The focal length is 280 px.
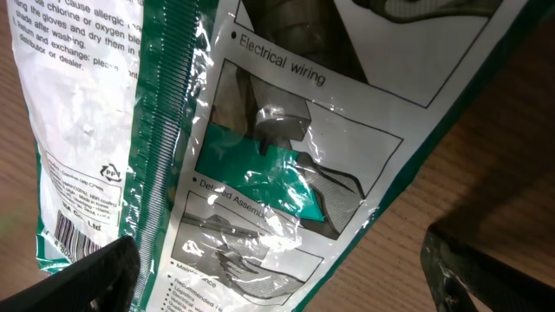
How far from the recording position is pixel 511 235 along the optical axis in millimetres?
86

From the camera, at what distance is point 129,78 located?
3.21 inches

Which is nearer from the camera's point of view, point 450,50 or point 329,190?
point 450,50

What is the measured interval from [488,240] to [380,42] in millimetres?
73

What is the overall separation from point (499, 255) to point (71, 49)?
147mm

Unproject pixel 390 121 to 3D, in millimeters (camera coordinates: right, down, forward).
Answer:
(30, -9, 73)

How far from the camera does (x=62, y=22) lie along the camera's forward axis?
78mm

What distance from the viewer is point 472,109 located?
0.239 ft

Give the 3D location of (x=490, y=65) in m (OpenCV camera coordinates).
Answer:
(0.050, -0.021, 0.065)

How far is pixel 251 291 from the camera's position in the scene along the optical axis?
0.115m

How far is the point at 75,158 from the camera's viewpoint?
0.101 m

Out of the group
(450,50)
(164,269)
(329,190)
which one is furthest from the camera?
(164,269)

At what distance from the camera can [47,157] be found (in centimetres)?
10.6

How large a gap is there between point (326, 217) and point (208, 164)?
0.041 m

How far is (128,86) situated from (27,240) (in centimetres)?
16.3

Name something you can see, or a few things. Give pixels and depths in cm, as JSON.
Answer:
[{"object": "packet", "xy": [259, 148], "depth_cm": 8.2}, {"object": "barcode", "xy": [75, 230], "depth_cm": 12.3}]

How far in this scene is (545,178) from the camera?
7.6cm

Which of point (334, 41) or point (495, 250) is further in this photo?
point (495, 250)
